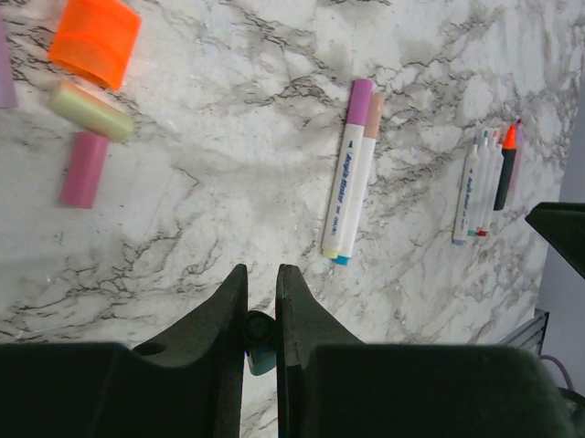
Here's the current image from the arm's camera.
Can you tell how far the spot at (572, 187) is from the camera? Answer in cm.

Roughly 69.9 cm

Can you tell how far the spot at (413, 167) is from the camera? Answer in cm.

Roughly 34.4 cm

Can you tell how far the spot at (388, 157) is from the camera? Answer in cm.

Roughly 31.6 cm

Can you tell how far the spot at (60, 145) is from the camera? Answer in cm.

Roughly 15.8 cm

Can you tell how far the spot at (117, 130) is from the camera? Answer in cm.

Roughly 16.4 cm

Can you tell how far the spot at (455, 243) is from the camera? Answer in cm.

Roughly 43.1 cm

